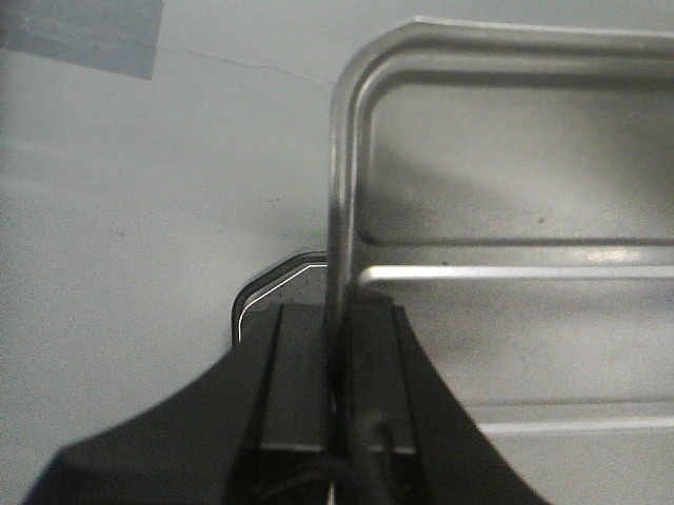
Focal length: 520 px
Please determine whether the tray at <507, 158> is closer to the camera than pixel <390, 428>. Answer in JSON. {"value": false}
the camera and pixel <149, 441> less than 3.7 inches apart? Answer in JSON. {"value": true}
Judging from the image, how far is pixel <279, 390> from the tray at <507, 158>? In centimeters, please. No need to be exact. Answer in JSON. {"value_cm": 9}
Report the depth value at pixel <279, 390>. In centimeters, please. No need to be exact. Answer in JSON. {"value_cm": 9}
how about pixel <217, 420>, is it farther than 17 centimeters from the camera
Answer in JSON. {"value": false}
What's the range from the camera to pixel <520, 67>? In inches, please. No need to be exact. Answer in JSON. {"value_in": 5}
